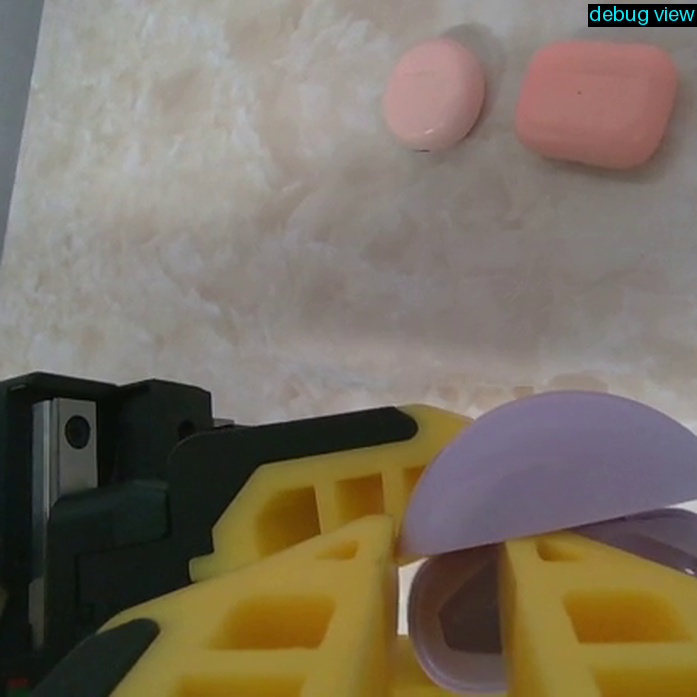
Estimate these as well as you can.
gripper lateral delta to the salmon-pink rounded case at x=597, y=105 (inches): 2 right
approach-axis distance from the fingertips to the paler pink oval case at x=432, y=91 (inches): 9
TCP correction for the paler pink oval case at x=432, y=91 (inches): 0 left, then 1 up
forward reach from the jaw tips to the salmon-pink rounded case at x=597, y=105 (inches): 7
